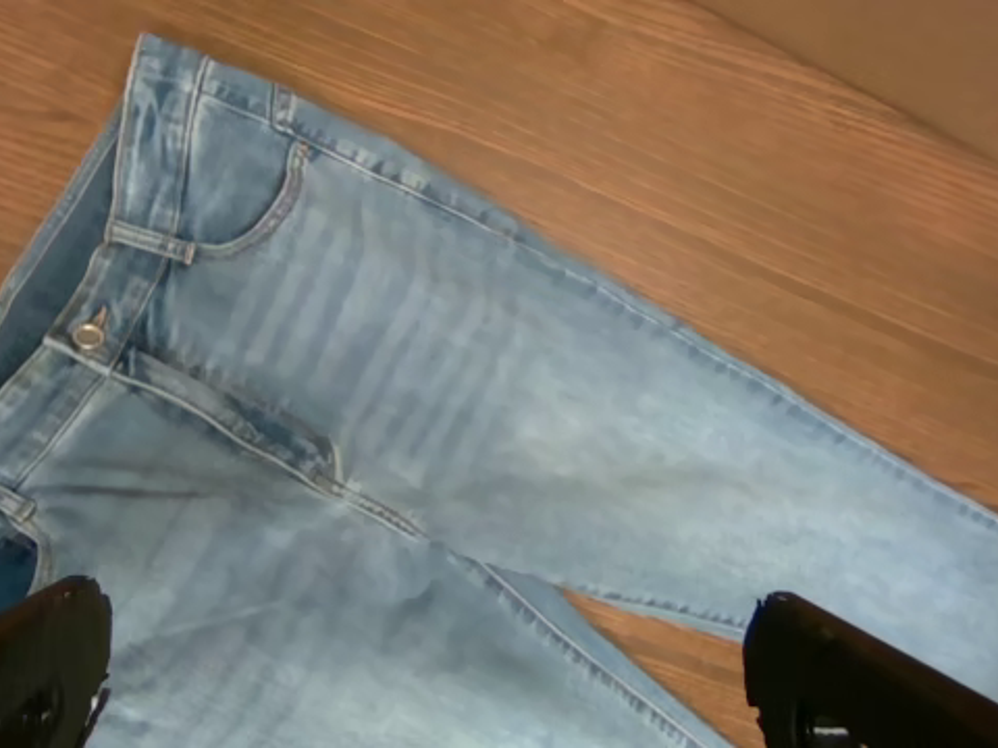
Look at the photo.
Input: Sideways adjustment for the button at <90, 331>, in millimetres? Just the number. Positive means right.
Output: -201
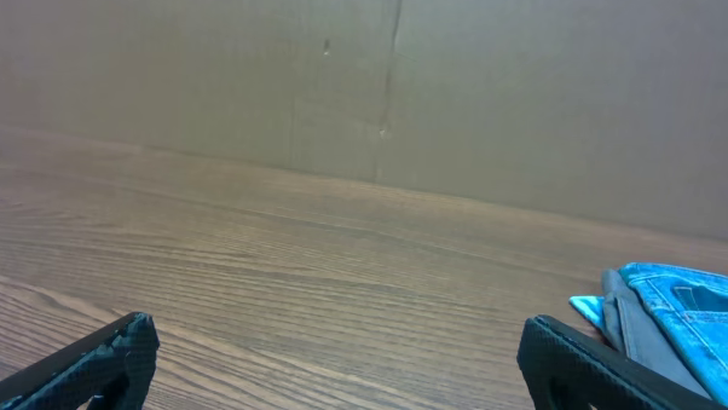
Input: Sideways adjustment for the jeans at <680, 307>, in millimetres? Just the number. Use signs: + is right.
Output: 282
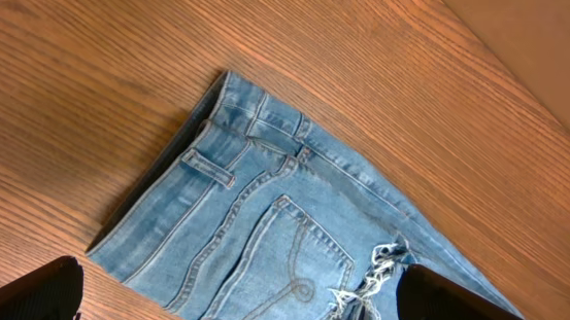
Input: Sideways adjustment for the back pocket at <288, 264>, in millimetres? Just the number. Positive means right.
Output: 45
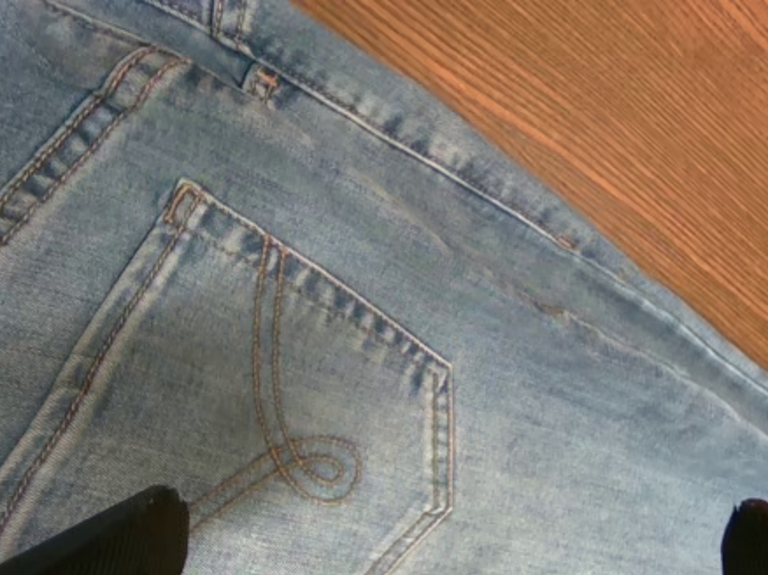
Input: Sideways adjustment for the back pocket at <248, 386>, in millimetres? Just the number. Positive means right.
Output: -81
